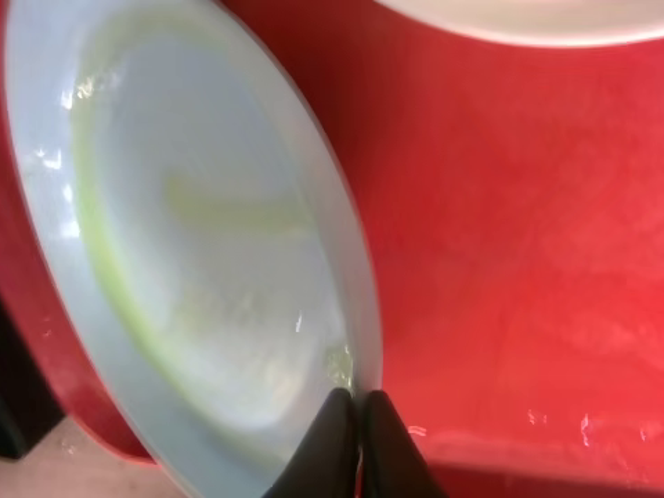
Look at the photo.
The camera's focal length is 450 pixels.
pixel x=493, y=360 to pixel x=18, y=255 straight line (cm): 24
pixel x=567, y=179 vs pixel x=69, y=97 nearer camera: pixel x=567, y=179
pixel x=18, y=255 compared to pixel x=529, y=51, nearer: pixel x=529, y=51
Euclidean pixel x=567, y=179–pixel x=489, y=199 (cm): 2
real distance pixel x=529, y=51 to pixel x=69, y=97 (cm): 16
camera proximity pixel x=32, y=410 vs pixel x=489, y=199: pixel x=489, y=199
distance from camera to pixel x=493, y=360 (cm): 15
